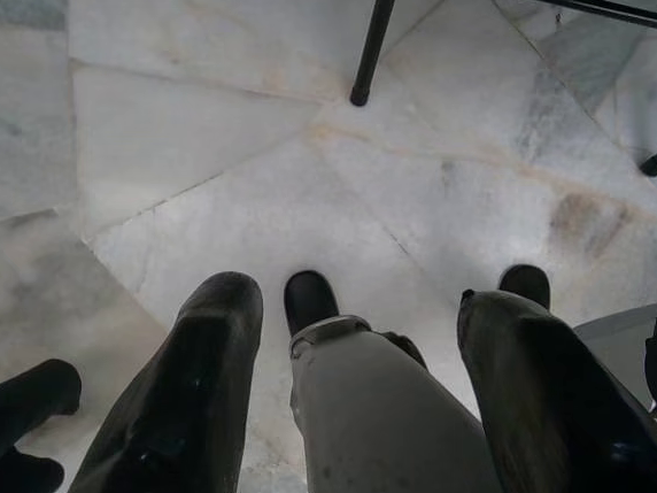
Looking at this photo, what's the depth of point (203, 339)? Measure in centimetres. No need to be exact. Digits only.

7

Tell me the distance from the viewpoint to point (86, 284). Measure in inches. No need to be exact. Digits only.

25

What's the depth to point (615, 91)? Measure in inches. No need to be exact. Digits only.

27

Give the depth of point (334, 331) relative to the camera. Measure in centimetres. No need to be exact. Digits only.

29

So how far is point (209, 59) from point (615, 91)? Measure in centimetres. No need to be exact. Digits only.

57

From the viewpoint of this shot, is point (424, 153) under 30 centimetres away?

no

